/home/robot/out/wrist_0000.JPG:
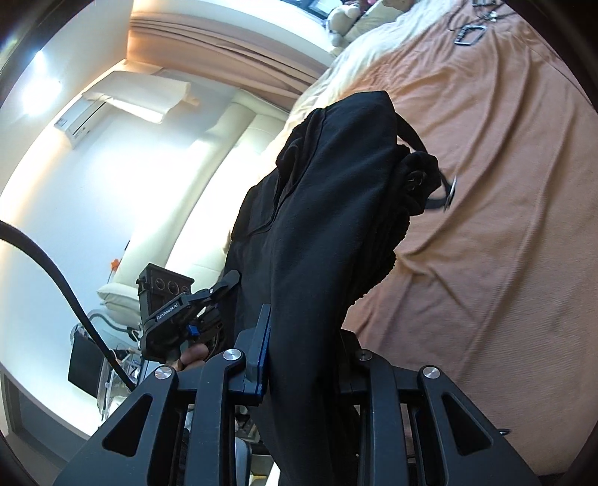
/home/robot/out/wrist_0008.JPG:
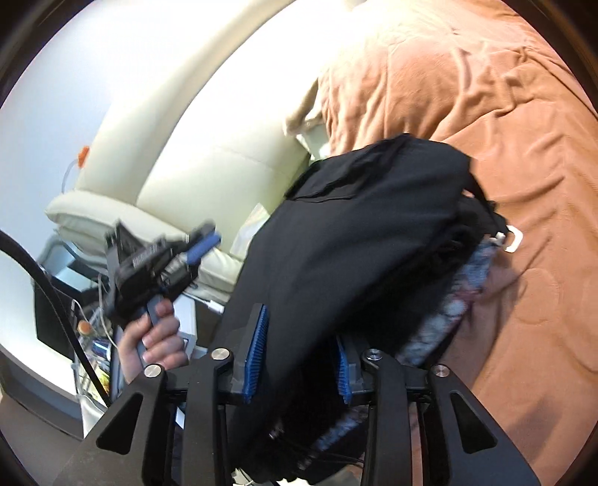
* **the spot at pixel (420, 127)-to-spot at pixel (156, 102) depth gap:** 242 mm
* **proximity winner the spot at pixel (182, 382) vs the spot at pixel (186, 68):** The spot at pixel (182, 382)
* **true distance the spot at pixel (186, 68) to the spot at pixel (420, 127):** 660 mm
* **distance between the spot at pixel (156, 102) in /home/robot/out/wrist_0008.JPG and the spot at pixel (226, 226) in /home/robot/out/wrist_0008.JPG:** 446 mm
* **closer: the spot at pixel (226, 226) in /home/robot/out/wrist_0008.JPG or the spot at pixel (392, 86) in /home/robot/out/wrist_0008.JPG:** The spot at pixel (392, 86) in /home/robot/out/wrist_0008.JPG
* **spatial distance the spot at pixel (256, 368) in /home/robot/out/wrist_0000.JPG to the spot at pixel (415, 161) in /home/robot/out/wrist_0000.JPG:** 97 mm
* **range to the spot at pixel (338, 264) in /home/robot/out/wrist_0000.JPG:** 76 mm
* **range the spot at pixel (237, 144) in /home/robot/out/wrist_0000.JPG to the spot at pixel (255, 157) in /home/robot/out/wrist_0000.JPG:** 158 mm
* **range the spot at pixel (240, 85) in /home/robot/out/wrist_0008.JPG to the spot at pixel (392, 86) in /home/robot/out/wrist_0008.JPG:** 505 mm
